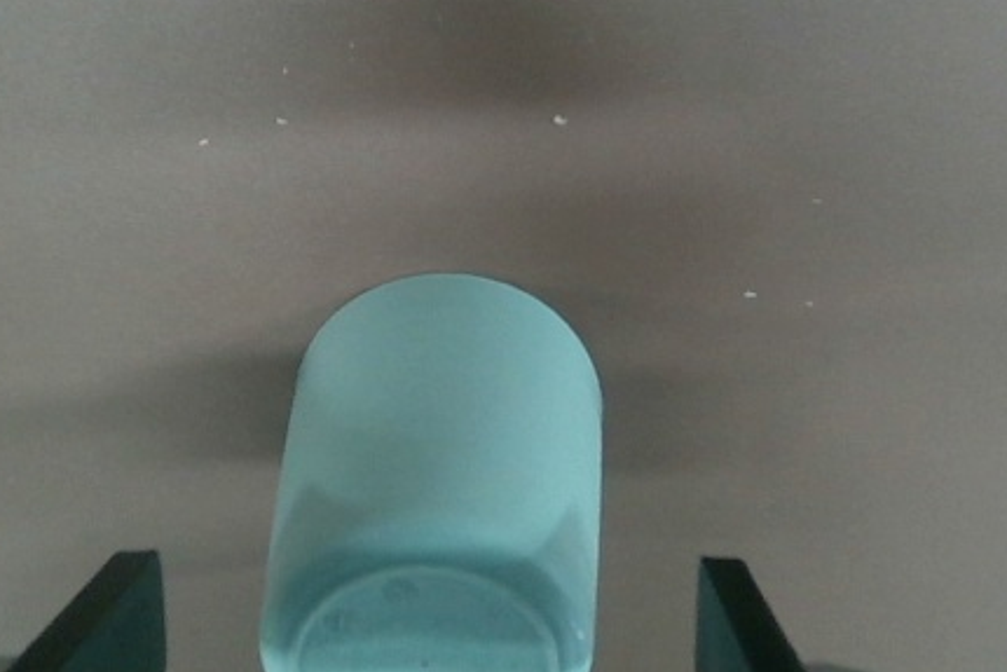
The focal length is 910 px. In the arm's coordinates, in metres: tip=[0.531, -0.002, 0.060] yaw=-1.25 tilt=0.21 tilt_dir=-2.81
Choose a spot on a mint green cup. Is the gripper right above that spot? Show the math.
Mint green cup: pixel (429, 532)
Going straight down, the gripper lands at: (440, 579)
Error right in the image ≈ 0.000 m
Error up in the image ≈ 0.021 m
Image right, in the arm's axes = (cos(yaw), sin(yaw)) = (cos(-1.25), sin(-1.25)) = (0.315, -0.949)
Image up, in the arm's axes = (-sin(yaw), cos(yaw)) = (0.949, 0.315)
Move = error right × image right + error up × image up = 0.000 × (0.315, -0.949) + 0.021 × (0.949, 0.315) = (0.020, 0.007) m
Target = tip + move = (0.531, -0.002) + (0.020, 0.007) = (0.551, 0.005) m
Length of the move = √(0.020² + 0.007²) = 0.021 m
Lined up (within 0.02 m)? 0.021 ≥ 0.02, so no
